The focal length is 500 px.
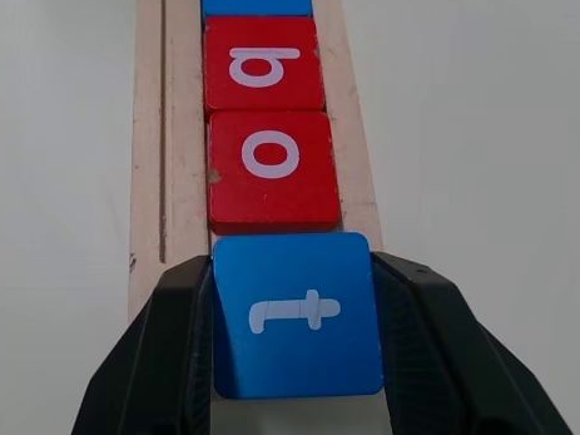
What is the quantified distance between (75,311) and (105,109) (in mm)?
57

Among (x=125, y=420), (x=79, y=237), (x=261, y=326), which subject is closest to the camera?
(x=125, y=420)

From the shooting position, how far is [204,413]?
0.075 meters

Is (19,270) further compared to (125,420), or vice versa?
(19,270)

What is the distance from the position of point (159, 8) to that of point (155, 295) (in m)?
0.097

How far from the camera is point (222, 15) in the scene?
0.132 metres

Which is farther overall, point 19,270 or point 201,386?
point 19,270

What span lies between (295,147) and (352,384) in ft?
0.183

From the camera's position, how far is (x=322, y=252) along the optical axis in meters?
0.097

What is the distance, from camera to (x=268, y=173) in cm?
11.5

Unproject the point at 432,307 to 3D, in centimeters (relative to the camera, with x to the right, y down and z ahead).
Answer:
(2.1, 1.3, 7.4)

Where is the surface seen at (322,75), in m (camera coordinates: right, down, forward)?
(0.008, -0.038, 0.134)

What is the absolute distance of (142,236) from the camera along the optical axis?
0.114 m

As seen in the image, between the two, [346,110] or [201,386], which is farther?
[346,110]

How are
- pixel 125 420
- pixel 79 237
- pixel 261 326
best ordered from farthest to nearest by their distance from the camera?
pixel 79 237, pixel 261 326, pixel 125 420

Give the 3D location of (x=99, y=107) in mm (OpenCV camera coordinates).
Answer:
(-55, -32, 137)

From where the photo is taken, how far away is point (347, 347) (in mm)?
91

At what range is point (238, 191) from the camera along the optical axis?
0.112 m

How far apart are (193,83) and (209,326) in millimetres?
70

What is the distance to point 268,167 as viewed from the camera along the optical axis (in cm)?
11.5

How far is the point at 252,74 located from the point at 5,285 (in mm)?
83

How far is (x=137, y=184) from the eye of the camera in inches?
4.68
